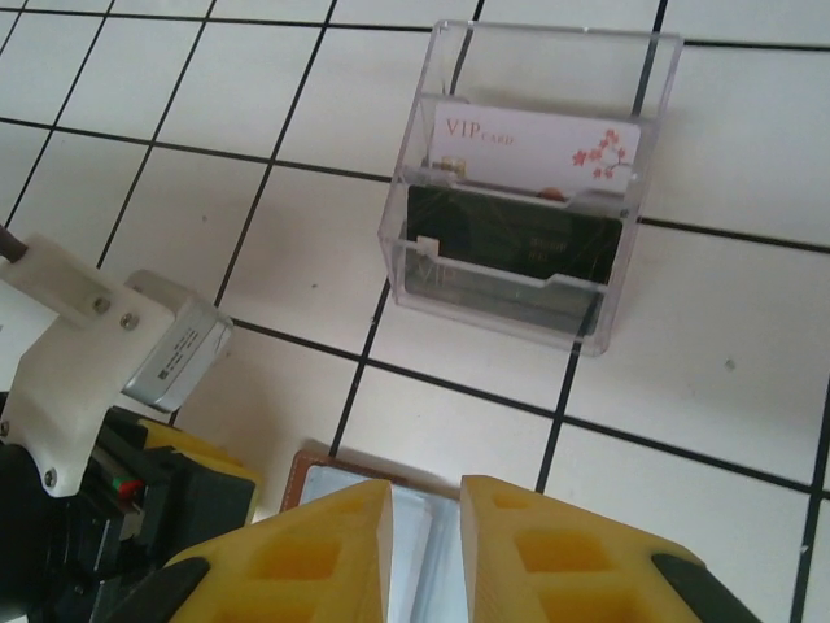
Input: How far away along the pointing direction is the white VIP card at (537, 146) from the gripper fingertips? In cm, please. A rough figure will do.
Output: 15
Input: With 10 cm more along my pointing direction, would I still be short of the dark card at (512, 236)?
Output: Yes
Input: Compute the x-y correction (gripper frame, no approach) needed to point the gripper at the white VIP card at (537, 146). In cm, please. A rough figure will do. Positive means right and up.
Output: (+5, +4)
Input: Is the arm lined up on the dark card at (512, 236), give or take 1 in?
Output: No
